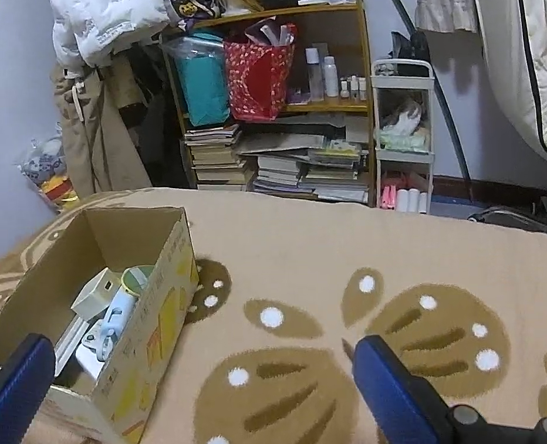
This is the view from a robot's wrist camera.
### Depth comparison between point (x=190, y=300) and point (x=411, y=2): which is farther?
point (x=411, y=2)

### Any idea how far point (x=411, y=2) is from point (x=190, y=300) in cm? Leave out the unit.
124.5

### Now determine: point (x=293, y=194) or point (x=242, y=237), which is farther from the camera?
point (x=293, y=194)

### For this image, determine the depth of point (x=379, y=376). Answer in cm. Leave out the unit.
9.5

### Could you tell me how far apart point (x=242, y=237) and point (x=35, y=117) really are in cm? Leave out the unit.
123.6

### How far does point (x=35, y=117) lie from the point of view of this shot in cm? Leave out the unit.
121.4

### Work out how far point (x=325, y=149) is from the camera's viewpoint. Answer in cm. Leave out the unit.
121.7

